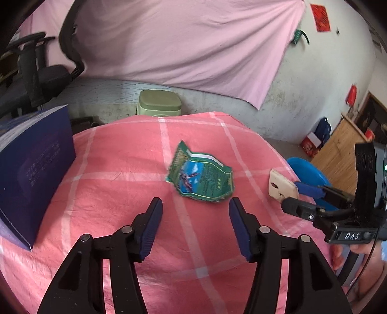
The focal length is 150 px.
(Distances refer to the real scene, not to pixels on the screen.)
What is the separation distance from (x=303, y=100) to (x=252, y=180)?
160.2cm

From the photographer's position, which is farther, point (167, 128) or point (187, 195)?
point (167, 128)

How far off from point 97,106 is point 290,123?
1.81 meters

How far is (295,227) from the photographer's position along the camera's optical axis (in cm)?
13.4

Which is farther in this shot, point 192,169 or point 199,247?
point 192,169

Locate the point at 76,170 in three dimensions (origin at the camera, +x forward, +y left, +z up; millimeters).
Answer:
(122, 127, -8)

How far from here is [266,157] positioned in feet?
0.73

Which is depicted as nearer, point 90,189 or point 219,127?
point 90,189

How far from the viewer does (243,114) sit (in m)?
1.16

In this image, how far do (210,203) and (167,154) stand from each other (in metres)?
0.07

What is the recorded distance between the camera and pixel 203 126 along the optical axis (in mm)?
221

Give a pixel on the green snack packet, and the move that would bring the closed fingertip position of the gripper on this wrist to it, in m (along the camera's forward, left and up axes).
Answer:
(202, 179), offset (0.012, -0.008, 0.018)

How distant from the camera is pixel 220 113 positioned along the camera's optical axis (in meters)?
0.28

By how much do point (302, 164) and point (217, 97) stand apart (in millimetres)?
785

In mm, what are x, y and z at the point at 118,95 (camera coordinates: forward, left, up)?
(780, 474, 427)

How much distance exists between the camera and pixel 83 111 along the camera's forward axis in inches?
29.91

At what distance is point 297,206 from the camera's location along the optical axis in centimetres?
11.9

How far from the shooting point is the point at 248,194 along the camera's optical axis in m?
0.16
